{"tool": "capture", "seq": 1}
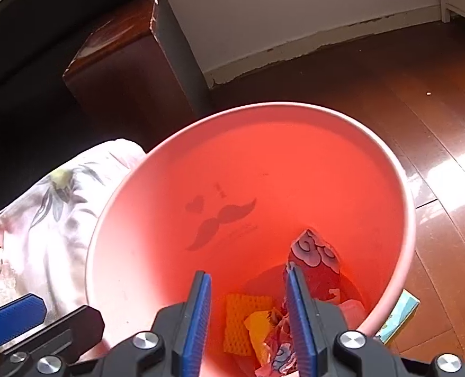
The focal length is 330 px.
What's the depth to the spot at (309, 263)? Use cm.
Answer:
33.7
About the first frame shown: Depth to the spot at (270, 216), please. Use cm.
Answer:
35.2
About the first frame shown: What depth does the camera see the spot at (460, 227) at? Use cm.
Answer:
60.8
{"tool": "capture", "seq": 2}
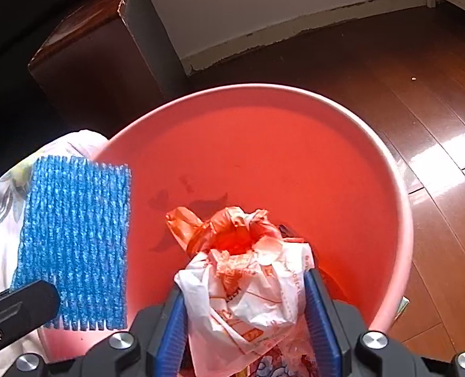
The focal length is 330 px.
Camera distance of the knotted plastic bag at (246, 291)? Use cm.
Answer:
10.5
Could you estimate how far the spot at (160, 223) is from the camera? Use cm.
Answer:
29.3
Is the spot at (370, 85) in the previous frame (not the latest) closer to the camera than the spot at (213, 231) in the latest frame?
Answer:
No
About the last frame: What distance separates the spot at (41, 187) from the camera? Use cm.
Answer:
14.2
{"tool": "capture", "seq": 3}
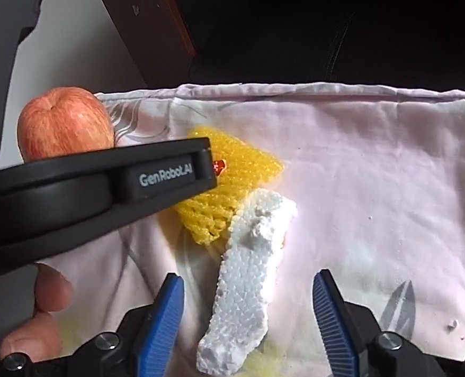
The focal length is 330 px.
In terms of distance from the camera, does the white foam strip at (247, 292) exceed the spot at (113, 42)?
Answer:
No
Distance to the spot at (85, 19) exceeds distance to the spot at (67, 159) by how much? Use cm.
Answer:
78.6
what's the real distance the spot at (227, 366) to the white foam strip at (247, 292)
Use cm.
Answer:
3.6
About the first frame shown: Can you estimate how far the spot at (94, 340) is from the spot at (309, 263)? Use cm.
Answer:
25.9
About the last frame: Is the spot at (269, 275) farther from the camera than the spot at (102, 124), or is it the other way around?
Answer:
spot at (102, 124)
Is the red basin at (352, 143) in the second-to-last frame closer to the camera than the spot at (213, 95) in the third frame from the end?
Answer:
Yes
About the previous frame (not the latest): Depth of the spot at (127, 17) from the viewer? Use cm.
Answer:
45.2
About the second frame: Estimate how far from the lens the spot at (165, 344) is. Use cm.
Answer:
7.9
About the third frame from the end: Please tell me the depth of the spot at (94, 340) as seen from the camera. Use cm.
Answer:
12.2
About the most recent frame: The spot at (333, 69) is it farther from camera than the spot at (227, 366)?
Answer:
Yes
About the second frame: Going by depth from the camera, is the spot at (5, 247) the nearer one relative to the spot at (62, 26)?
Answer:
Yes
